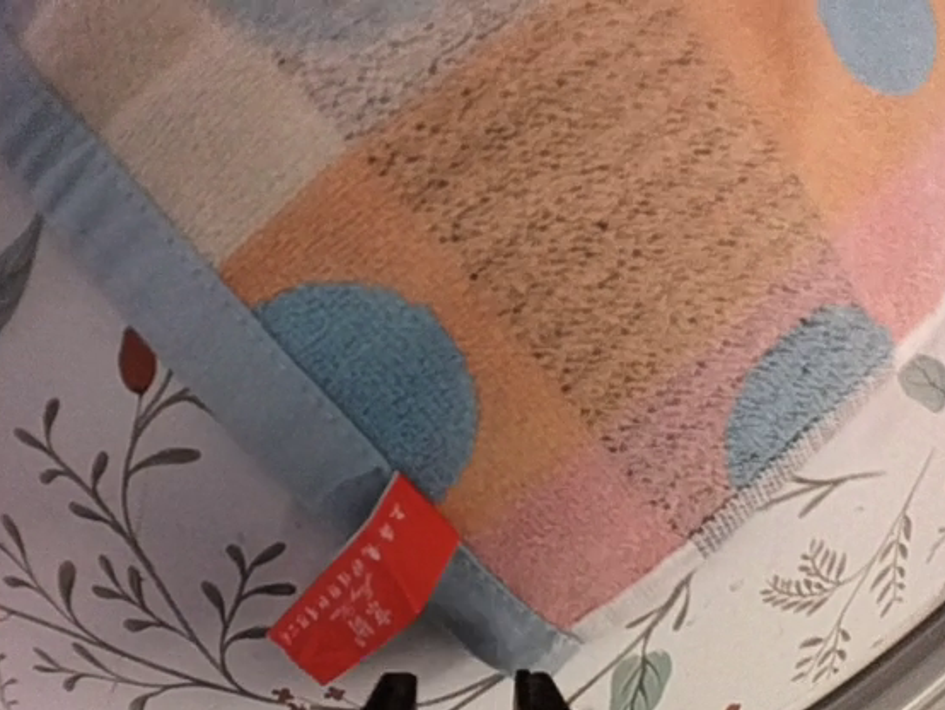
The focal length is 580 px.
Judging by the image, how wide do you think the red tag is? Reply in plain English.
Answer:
The width across the red tag works out to 16 mm.
